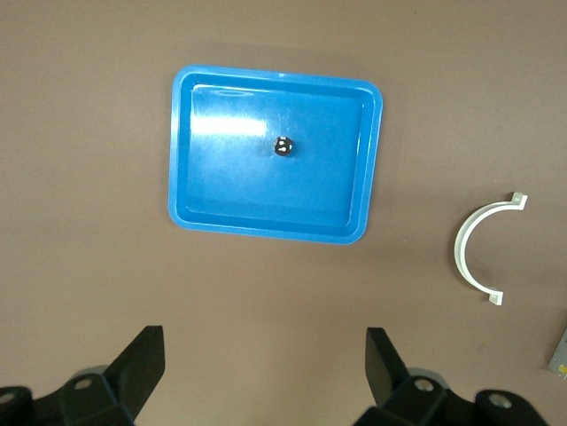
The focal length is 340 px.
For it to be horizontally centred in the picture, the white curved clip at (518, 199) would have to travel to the left.
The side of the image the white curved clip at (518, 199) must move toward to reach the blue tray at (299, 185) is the left.
